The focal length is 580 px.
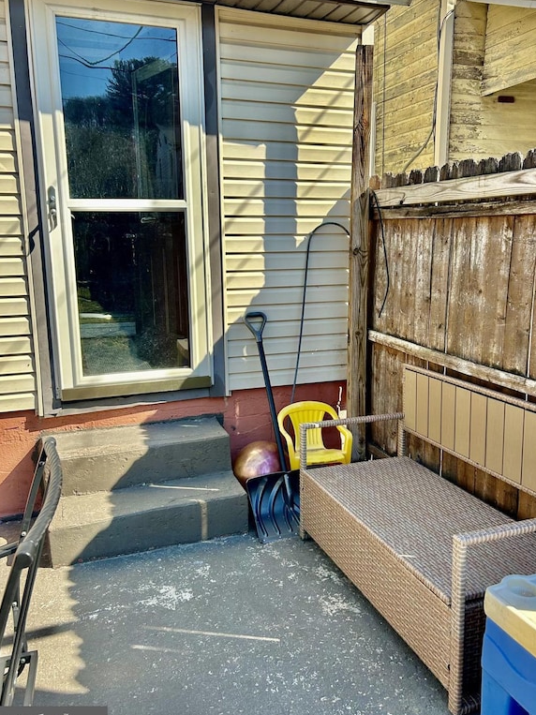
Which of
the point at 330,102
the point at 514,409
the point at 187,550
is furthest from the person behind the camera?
the point at 330,102

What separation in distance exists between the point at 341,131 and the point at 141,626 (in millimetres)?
3032

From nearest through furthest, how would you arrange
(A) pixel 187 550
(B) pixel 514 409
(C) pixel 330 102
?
(B) pixel 514 409
(A) pixel 187 550
(C) pixel 330 102

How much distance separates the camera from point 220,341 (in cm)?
360

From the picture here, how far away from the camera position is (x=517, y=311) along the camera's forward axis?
239 centimetres

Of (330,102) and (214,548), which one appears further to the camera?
(330,102)

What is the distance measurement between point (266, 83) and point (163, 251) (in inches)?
46.9

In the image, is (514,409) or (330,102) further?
(330,102)

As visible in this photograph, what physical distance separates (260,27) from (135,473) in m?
2.68

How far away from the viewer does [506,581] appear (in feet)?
5.28

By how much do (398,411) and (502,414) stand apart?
0.93 m

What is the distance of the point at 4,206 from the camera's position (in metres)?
3.06

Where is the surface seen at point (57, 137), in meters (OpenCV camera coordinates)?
(-1.11, -1.17, 3.07)

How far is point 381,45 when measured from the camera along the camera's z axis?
6.40m

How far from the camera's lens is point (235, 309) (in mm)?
3631

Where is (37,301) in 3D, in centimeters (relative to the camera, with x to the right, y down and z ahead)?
(-126, -31, 319)

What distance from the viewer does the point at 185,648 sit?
230 centimetres

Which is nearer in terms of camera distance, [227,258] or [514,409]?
[514,409]

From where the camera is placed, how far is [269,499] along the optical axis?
3.33 m

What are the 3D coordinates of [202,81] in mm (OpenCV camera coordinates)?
(-370, -1575, 3282)

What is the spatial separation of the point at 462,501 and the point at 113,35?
2956 millimetres

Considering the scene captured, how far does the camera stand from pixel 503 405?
8.02 feet

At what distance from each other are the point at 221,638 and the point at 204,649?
0.29ft
